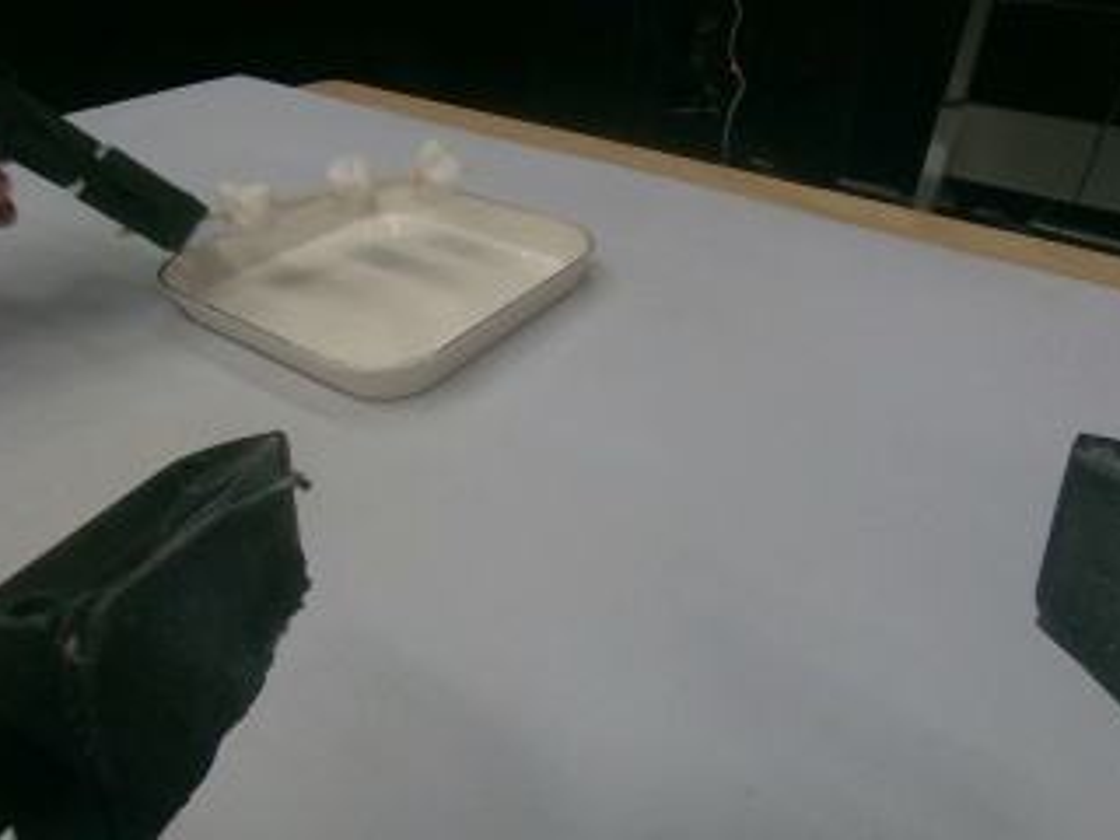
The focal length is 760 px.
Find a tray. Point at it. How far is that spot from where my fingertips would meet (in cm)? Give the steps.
Where the fingertips would meet: pixel (650, 464), depth ≈ 11.2 cm
Tray: pixel (428, 358), depth ≈ 27.1 cm
Forward = object depth − fingertip depth = 27.1 − 11.2 = 15.9 cm
Right of the fingertips ≈ -6.6 cm
Down from the fingertips ≈ -2.8 cm
Distance = √(forward² + right² + down²) = √(15.9² + (-6.6)² + (-2.8)²) = 17.4 cm
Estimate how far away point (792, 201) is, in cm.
48.9
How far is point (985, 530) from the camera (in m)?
0.23
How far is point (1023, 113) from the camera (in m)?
1.50
